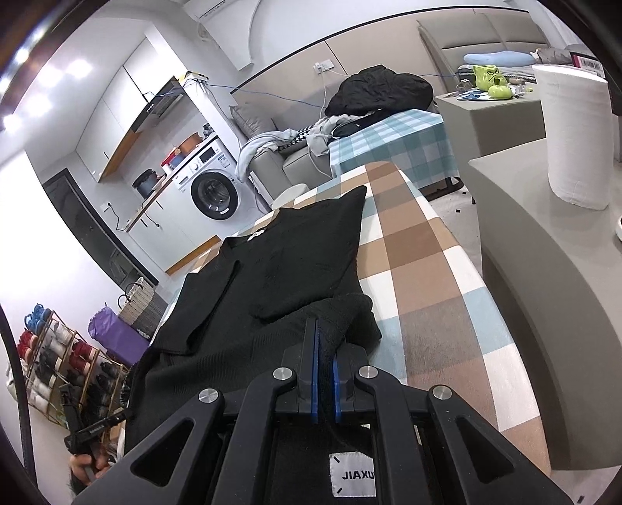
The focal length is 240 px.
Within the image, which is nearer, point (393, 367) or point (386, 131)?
point (393, 367)

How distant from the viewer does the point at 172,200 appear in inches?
91.56

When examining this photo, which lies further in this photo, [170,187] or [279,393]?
[170,187]

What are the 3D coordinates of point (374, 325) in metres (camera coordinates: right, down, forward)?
(0.055, 0.060, 0.238)

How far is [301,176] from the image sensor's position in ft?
6.240

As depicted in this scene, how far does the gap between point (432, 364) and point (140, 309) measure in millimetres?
2000

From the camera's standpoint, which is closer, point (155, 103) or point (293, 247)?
point (293, 247)

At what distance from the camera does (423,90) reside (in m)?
1.260

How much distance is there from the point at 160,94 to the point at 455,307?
302.2 centimetres

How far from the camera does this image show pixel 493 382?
0.145 meters

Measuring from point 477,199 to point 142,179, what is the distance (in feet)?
10.844

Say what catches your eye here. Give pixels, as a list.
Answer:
- paper roll (575,136)
- garment (272,272)
- grey counter (544,272)

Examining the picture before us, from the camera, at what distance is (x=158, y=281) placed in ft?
9.846

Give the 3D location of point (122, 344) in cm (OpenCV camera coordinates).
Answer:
(-159.2, 62.1, 134.2)

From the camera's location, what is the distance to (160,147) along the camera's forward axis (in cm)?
238.5

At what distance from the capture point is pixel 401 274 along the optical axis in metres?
0.290

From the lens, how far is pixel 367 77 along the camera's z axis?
60.07 inches
